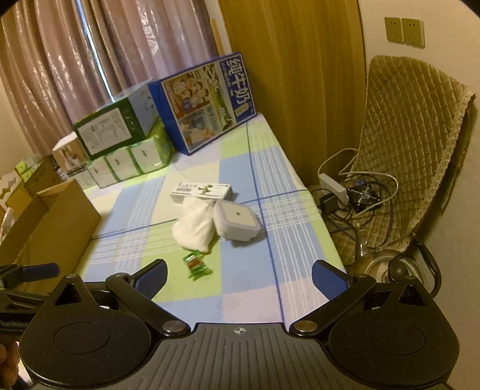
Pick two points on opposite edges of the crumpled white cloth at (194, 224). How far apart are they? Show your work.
Physical size ≈ 8.5 cm
Edges: (189, 250), (199, 199)
Size in pixels = √((199 - 189)² + (250 - 199)²) = 52 px
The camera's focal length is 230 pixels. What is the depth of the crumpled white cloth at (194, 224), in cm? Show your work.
Depth = focal length × physical size / size in pixels = 230 × 8.5 / 52 = 37.6 cm
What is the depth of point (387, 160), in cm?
63.5
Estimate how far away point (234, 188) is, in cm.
45.6
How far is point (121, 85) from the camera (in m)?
1.243
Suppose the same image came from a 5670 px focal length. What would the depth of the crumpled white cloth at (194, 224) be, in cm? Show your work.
Depth = focal length × physical size / size in pixels = 5670 × 8.5 / 52 = 926.8 cm
